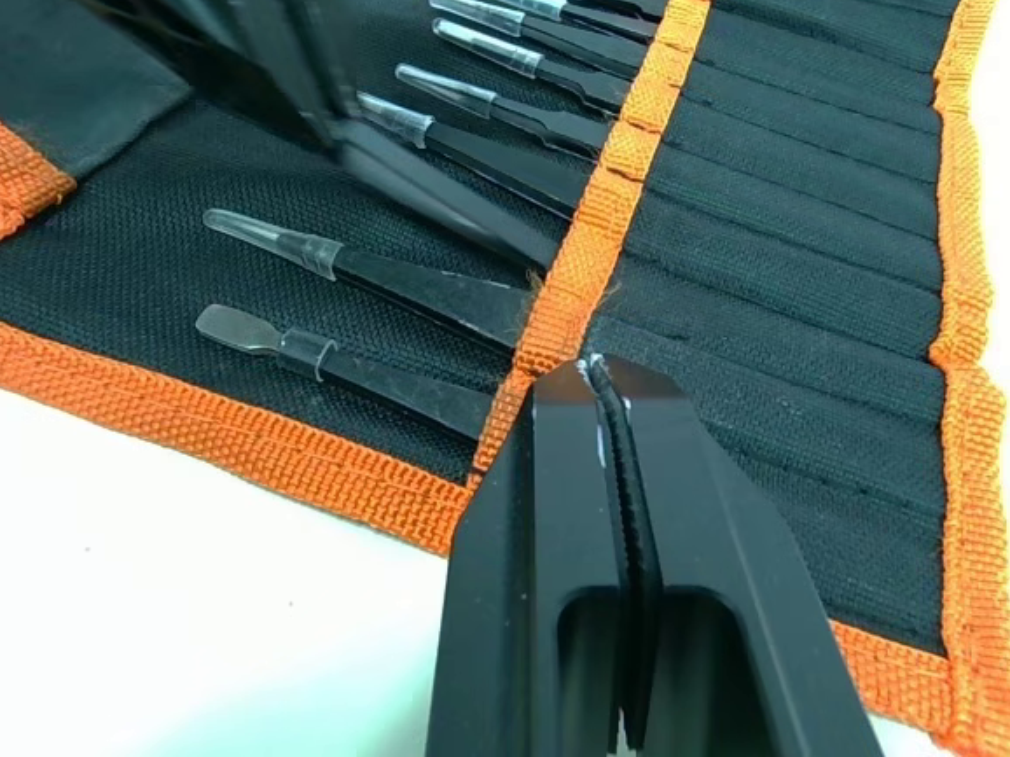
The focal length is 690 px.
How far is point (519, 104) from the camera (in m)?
0.151
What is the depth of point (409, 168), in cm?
12.6
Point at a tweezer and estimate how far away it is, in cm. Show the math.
Position in the image: (565, 131)
Opposite edges: (417, 88), (604, 142)
Apparent span = sqrt((604 - 417)^2 + (142 - 88)^2) = 195 px
Physical span: about 4.3 cm
Depth = focal length * physical span / apparent span = 690 * 4.3 / 195 = 15.2 cm
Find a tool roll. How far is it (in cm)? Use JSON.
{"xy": [771, 249], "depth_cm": 12.9}
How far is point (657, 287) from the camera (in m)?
0.124
